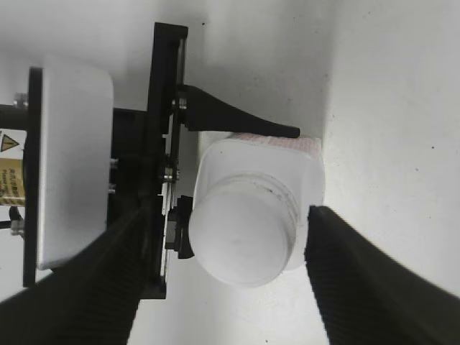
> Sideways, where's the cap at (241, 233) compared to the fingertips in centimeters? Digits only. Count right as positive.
0.4
